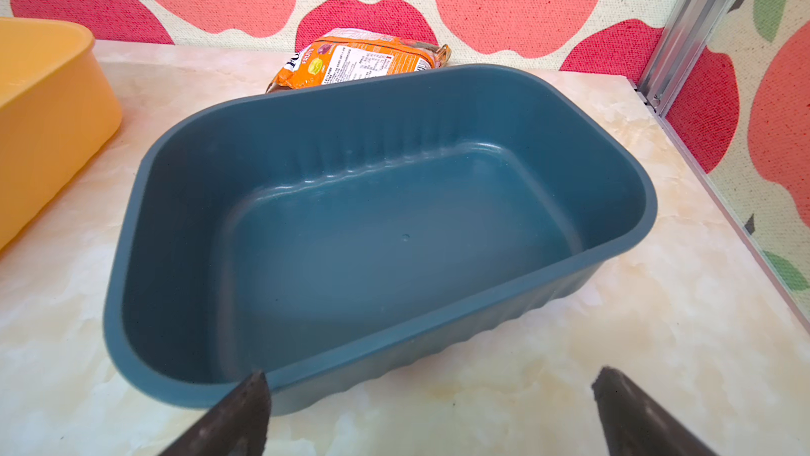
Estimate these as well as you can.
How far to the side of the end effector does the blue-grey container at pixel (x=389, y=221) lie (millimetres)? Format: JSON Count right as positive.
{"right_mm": -26}
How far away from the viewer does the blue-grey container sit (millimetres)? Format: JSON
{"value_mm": 226}
